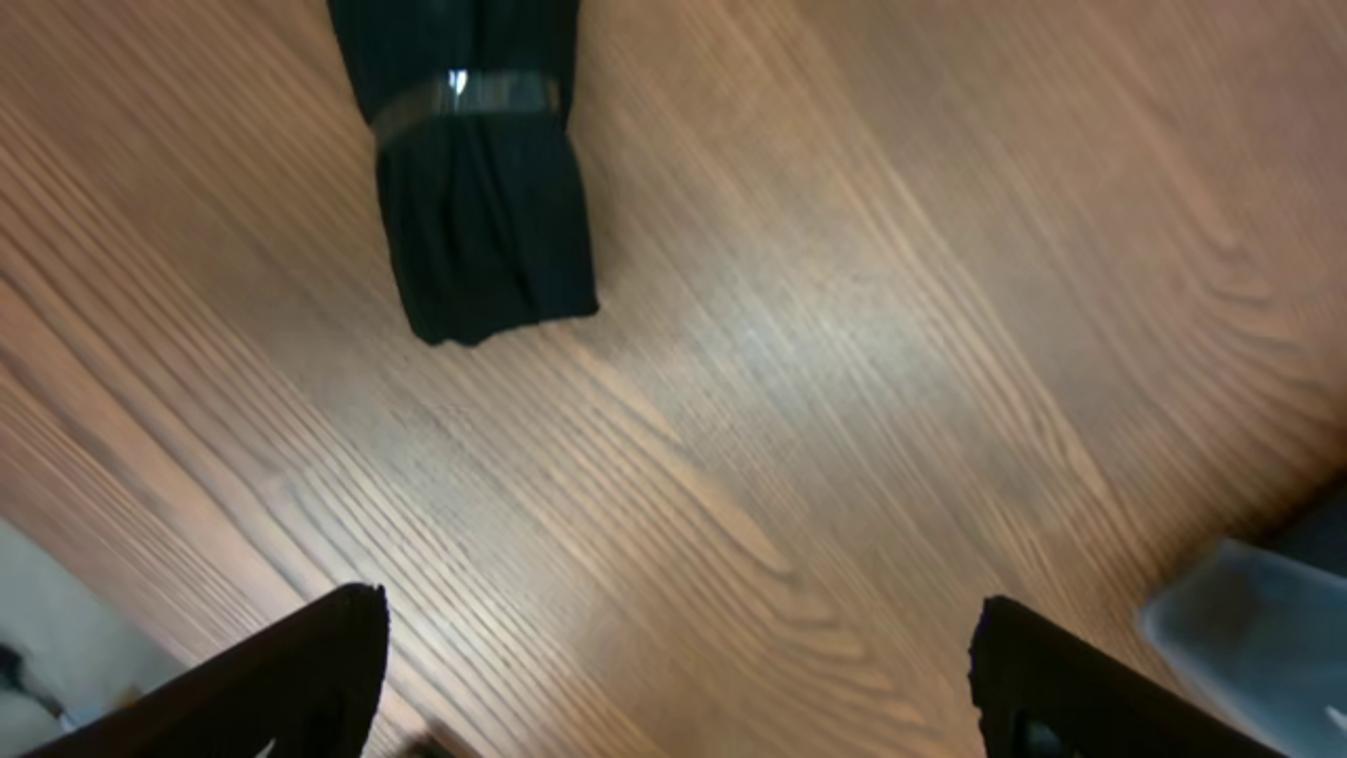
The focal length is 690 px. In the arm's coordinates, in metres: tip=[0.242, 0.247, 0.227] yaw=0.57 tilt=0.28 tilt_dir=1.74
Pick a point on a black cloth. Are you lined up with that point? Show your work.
Black cloth: at (478, 171)
Where the gripper would land: (622, 353)
Offset right in the image ~ -0.056 m
Offset up in the image ~ 0.079 m
Image right, in the arm's axes = (cos(yaw), sin(yaw)) = (cos(0.57), sin(0.57)) = (0.842, 0.540)
Image up, in the arm's axes = (-sin(yaw), cos(yaw)) = (-0.540, 0.842)
Move = offset right * image right + offset up * image up = -0.056 * (0.842, 0.540) + 0.079 * (-0.540, 0.842) = (-0.090, 0.036) m
New position = tip + move = (0.242, 0.247) + (-0.090, 0.036) = (0.152, 0.283) m
Distance to move = sqrt((-0.090)**2 + 0.036**2) = 0.097 m
Lined up (within 0.02 m)? 0.097 >= 0.02, so no
